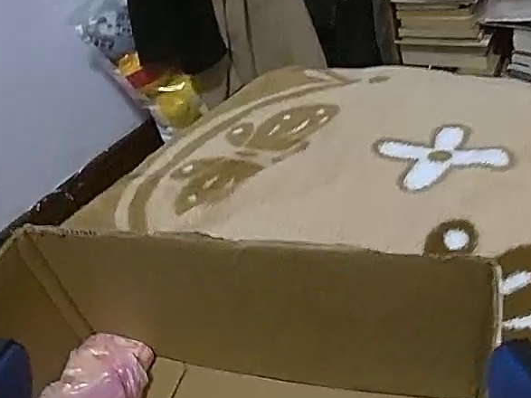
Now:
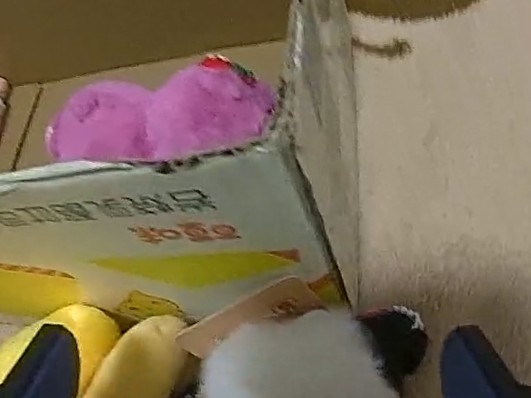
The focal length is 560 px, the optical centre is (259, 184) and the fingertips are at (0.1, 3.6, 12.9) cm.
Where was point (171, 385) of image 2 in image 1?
out of view
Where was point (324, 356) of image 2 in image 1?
out of view
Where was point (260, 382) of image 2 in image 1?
out of view
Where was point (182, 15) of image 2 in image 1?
[340, 363]
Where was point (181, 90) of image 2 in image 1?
out of view
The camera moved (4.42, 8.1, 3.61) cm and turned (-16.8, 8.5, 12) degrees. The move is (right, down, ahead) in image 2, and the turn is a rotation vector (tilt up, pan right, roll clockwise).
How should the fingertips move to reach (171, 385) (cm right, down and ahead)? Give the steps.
In image 1: out of view, so can't triangulate
Estimated depth ≈ 15.8 cm
Right of the camera ≈ -2.6 cm
Down from the camera ≈ 6.0 cm
From the fingertips = (right, down, depth) − fingertips = (-2.6, 6.0, 15.8) − (0.1, 3.6, 12.9) = (-2.7, 2.4, 2.9) cm
Between the fingers? no
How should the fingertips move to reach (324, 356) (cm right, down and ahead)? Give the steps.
In image 1: out of view, so can't triangulate
Estimated depth ≈ 13.5 cm
Right of the camera ≈ 1.6 cm
Down from the camera ≈ 4.3 cm
From the fingertips = (right, down, depth) − fingertips = (1.6, 4.3, 13.5) − (0.1, 3.6, 12.9) = (1.5, 0.7, 0.6) cm
Between the fingers? yes
